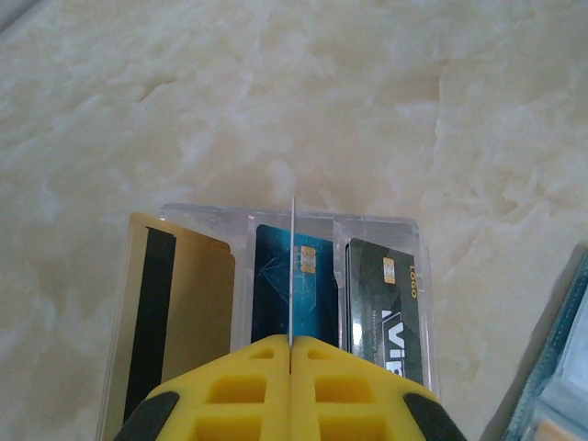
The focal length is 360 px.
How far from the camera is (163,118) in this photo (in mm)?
221

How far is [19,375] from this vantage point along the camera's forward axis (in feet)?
0.597

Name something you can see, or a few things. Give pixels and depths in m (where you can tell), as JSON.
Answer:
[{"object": "blue card", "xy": [317, 294], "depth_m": 0.146}, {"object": "gold card", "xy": [188, 303], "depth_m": 0.134}, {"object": "dark card", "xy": [390, 303], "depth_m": 0.154}, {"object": "clear plastic box", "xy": [377, 225]}]

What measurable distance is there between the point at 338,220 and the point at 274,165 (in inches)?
1.94

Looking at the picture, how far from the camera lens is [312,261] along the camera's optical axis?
14.9 centimetres

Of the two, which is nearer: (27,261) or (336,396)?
(336,396)

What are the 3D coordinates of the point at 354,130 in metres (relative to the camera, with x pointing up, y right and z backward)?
(0.054, 0.039, -0.211)

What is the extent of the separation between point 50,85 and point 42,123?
0.028m

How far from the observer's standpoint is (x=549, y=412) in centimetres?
15.5

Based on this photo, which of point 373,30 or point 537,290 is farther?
point 373,30

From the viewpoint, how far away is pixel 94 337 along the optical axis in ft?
0.608

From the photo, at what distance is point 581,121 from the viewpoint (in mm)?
205

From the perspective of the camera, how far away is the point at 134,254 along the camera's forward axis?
0.386 feet

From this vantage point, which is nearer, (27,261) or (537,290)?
(537,290)

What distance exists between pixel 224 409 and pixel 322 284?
0.305 ft

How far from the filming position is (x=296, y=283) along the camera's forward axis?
0.142 meters

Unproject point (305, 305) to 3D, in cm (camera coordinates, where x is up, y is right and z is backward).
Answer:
(-3.2, 0.7, -14.2)

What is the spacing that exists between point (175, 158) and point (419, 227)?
0.144 metres
